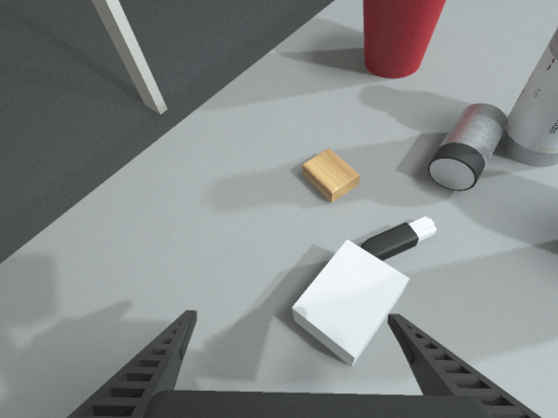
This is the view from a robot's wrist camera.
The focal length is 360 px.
Comparing how far the plug seen at column 399, row 238 and the surface at column 213, row 203 are from the camera, the nearer is the plug seen at column 399, row 238.
The distance between the camera and the cup seen at column 402, row 9 comes out to twenty-nine centimetres.
The range from the camera to the bottle seen at column 552, row 99 is twenty-four centimetres.
Between the block seen at column 330, row 175 and the surface at column 219, row 145, the one more in the foreground is the block seen at column 330, row 175.
The surface at column 51, row 51 sits deeper in the scene than the battery seen at column 467, row 146, by one hundred sixty-nine centimetres.
Looking through the camera, the surface at column 145, row 13 is about two hundred five centimetres away.
